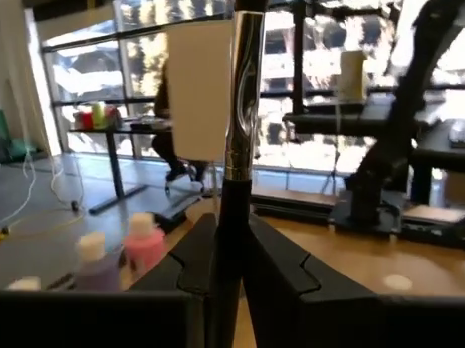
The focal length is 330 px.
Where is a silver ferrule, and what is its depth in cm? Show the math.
Position in the image: (248, 19)
Opposite edges: (239, 180), (249, 11)
Span in the image = √((249 − 239)² + (180 − 11)²) = 169 px
Real span ≈ 4.2 cm
Distance = focal length × real span ÷ span in the image = 330 × 4.2 ÷ 169 = 8.2 cm
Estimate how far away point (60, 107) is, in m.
4.794
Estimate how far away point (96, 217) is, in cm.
287.4
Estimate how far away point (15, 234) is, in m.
2.639
